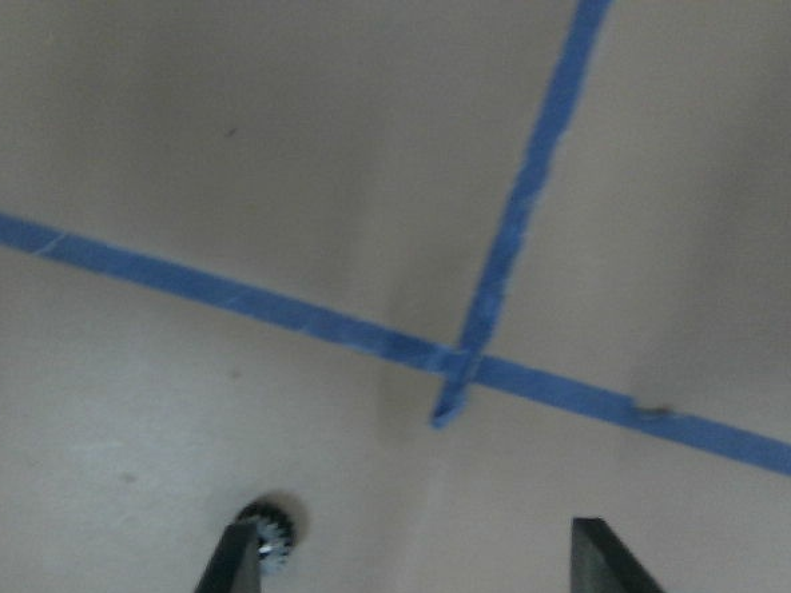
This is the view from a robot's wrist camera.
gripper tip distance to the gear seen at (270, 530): 0.07 meters.
